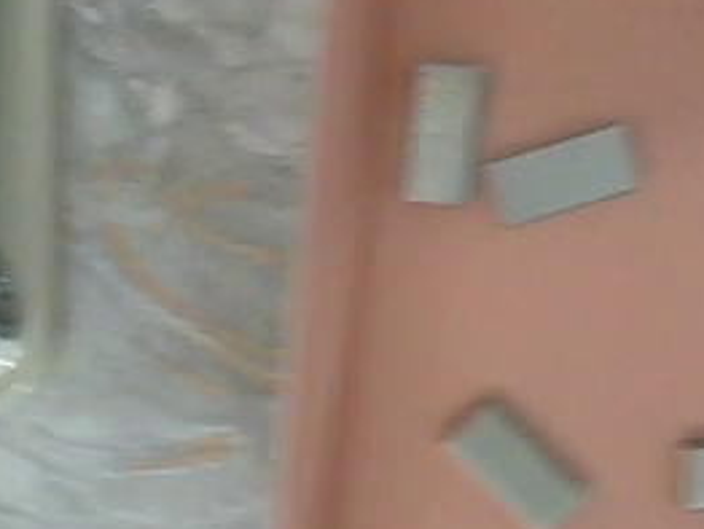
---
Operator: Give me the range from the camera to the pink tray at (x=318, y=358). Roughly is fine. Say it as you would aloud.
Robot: one hundred ninety-six millimetres
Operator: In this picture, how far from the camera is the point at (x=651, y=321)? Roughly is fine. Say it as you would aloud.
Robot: two hundred one millimetres
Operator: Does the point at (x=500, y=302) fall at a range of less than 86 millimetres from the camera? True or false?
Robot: false
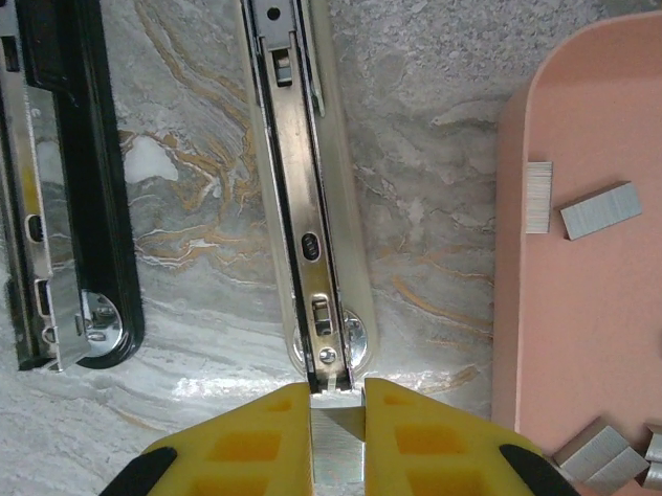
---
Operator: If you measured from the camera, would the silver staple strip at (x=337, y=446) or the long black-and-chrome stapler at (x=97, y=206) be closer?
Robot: the silver staple strip
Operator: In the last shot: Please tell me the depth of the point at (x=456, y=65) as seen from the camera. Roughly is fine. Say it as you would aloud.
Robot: one hundred forty-five millimetres
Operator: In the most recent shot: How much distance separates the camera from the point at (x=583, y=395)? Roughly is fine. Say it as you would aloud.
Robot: one hundred sixty-one millimetres
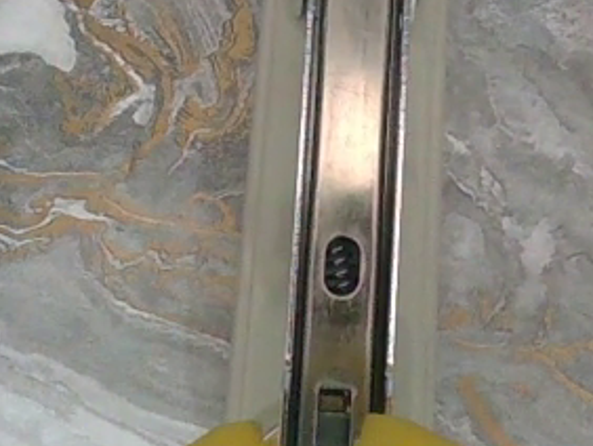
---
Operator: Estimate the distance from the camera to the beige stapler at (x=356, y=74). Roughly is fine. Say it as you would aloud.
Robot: one hundred twenty-two millimetres
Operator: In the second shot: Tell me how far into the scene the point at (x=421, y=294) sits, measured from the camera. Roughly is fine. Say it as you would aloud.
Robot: one hundred sixty-one millimetres
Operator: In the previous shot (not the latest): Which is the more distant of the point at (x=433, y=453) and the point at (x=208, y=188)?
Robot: the point at (x=208, y=188)
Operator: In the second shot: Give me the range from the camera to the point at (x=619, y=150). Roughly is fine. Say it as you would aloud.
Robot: one hundred forty-four millimetres
